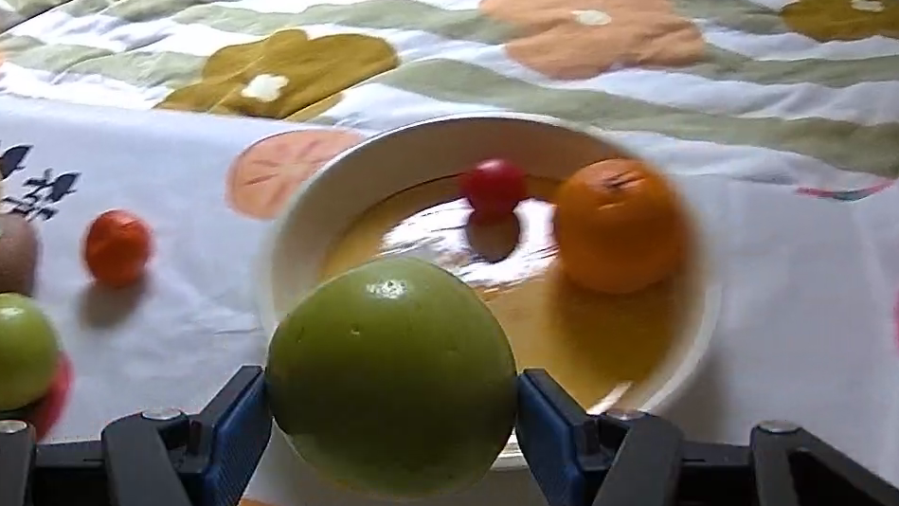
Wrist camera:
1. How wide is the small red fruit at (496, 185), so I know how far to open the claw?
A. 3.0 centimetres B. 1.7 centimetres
A
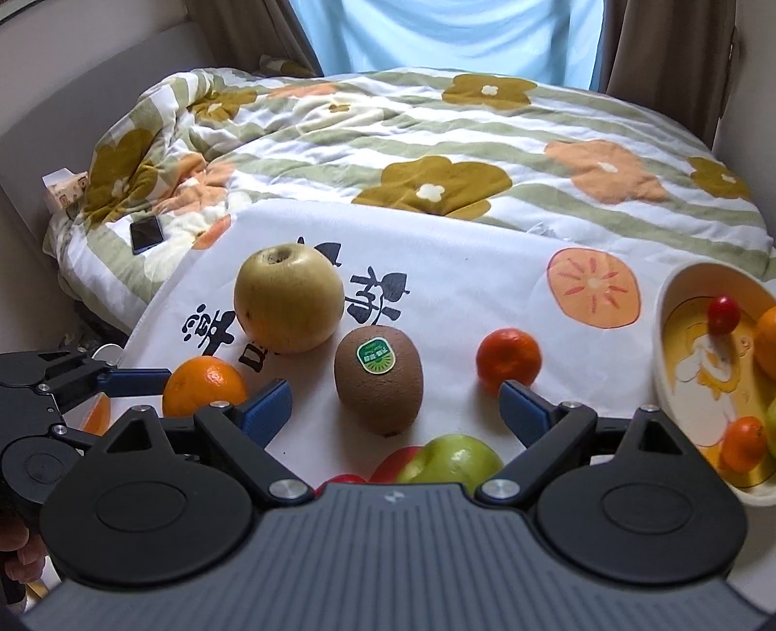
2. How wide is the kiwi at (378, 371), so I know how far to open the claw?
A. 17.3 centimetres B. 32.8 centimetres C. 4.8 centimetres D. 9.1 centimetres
C
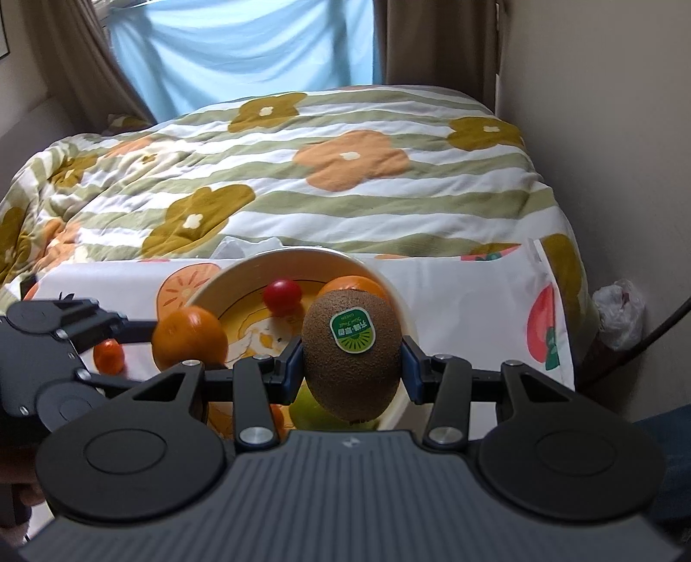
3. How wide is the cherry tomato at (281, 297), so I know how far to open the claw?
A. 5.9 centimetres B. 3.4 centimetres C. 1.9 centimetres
B
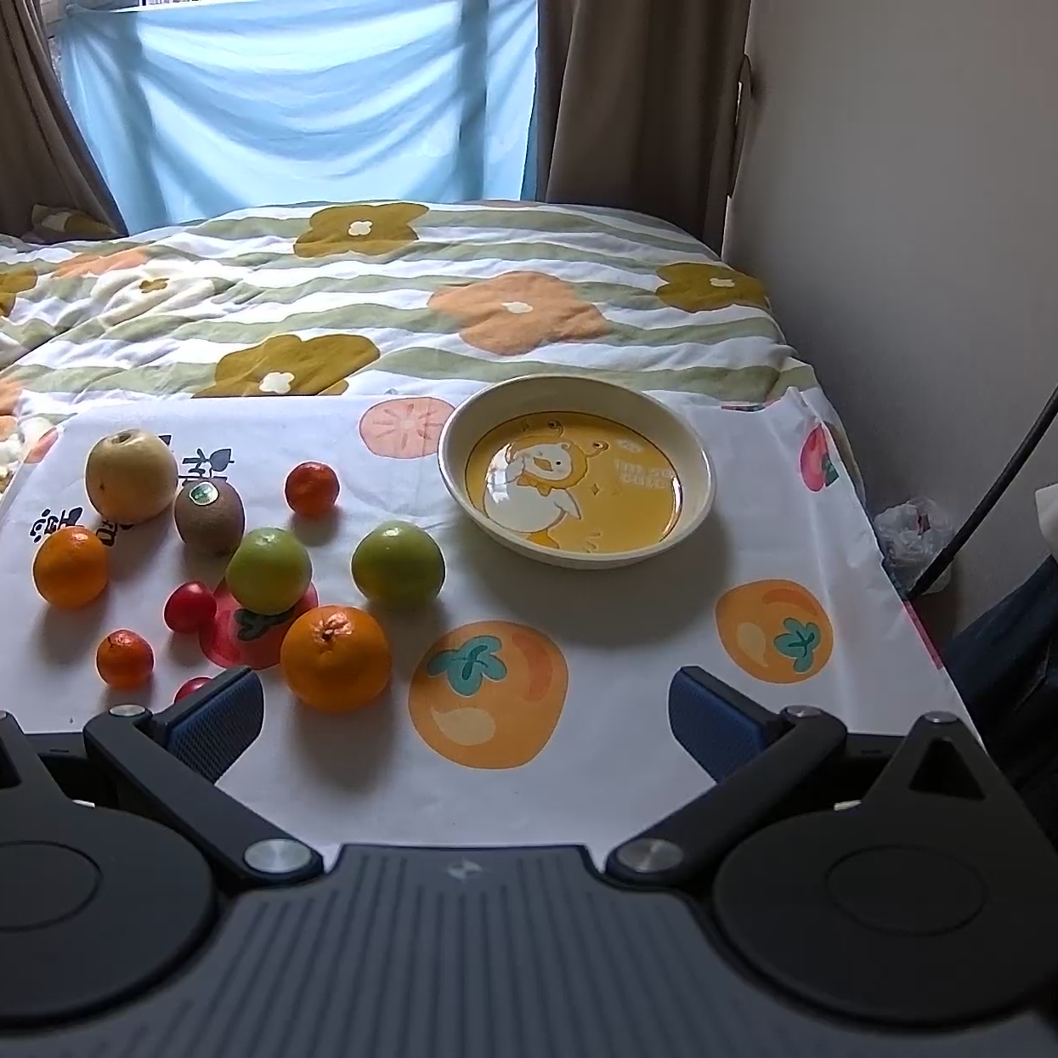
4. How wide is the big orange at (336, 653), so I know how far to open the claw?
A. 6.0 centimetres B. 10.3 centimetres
A
